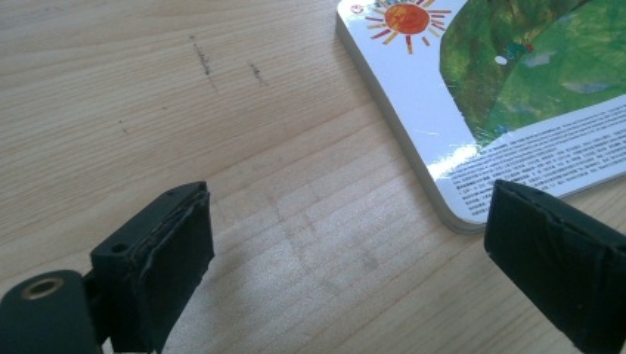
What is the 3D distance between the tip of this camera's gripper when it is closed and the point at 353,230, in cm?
1.5

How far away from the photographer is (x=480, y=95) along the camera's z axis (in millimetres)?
138

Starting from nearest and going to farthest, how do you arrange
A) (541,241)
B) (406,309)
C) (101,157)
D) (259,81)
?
1. (541,241)
2. (406,309)
3. (101,157)
4. (259,81)

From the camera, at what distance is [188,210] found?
7.8cm

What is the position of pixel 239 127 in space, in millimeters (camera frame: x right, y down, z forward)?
(-32, -22, 139)

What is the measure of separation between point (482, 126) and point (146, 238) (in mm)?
127

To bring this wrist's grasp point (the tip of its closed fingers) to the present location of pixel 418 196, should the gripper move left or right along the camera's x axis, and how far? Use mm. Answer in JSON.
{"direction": "right", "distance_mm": 32}

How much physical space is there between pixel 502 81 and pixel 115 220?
16.9 cm

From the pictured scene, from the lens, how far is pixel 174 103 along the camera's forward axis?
0.144 m

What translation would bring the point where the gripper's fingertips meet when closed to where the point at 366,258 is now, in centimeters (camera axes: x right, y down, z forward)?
(1.0, 2.2, 0.2)

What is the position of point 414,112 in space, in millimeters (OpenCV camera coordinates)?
(42, -27, 135)

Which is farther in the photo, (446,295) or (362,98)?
(362,98)

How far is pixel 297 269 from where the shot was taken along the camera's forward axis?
0.371ft

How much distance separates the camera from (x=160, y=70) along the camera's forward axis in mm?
153

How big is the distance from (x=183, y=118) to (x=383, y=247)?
100 mm

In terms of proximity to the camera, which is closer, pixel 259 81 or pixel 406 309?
pixel 406 309

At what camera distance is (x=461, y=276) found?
0.114 metres

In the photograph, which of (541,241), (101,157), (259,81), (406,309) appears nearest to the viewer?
(541,241)

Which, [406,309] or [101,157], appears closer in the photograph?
[406,309]

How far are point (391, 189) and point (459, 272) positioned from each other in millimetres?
39

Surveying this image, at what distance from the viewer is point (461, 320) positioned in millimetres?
107

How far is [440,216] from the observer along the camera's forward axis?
12.3 cm

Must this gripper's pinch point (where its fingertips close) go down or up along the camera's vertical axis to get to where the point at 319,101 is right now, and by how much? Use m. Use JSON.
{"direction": "up", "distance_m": 0.042}

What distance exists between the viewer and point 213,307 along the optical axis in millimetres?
106

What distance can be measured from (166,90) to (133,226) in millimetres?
99

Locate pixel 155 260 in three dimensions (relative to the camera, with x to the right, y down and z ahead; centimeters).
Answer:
(-3.2, 1.7, 6.5)

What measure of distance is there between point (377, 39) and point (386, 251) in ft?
0.326
